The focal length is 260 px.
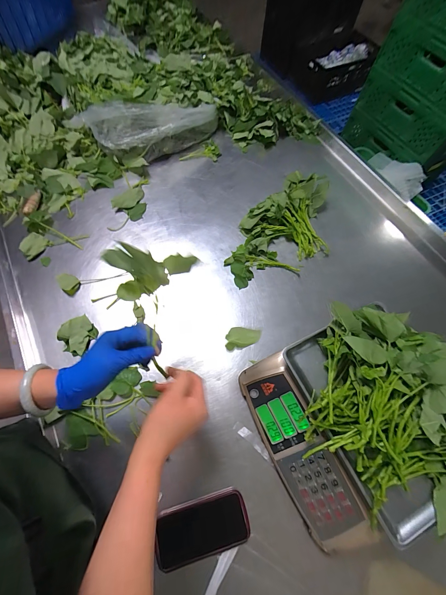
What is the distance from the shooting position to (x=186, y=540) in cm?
53.7

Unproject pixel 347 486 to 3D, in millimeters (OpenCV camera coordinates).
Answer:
(216, 328, 446)

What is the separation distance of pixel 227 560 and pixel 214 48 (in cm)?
160.4

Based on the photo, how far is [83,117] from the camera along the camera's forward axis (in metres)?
0.772

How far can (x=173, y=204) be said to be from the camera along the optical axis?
0.786 metres

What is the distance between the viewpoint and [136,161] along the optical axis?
803 millimetres

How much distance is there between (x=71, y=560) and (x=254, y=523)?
0.324 meters

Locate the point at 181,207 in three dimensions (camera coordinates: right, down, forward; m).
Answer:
(-0.126, -0.272, 0.779)

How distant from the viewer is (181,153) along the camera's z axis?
86.4 centimetres

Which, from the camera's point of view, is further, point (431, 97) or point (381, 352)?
point (431, 97)

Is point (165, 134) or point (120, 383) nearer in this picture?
point (120, 383)

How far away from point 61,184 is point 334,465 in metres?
0.968

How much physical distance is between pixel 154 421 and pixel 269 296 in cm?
44.1

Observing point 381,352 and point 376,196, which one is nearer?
point 381,352

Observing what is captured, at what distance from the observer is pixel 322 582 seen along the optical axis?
1.467 ft

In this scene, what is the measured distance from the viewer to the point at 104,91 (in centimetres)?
79.0

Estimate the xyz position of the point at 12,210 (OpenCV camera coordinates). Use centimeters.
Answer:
(-60.7, -25.0, 74.2)

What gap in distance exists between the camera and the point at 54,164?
0.777m

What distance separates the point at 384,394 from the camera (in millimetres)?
398

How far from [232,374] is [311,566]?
1.174ft

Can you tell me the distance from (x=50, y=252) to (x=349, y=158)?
0.940 m

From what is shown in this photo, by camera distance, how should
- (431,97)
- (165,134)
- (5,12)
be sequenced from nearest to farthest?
1. (165,134)
2. (5,12)
3. (431,97)

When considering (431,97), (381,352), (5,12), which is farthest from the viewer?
(431,97)
